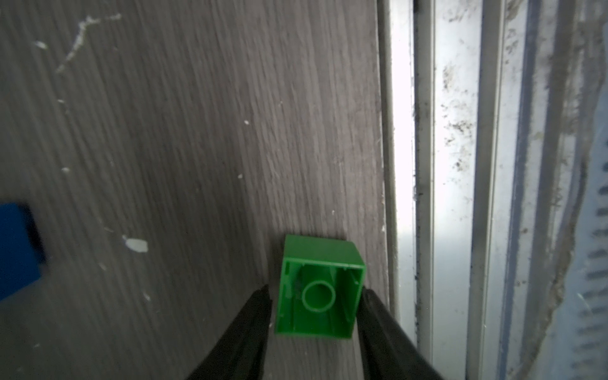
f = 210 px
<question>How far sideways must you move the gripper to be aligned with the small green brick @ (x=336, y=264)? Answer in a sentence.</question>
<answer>The off-center distance of the small green brick @ (x=336, y=264) from the gripper centerline is 0.4 inches to the right.</answer>
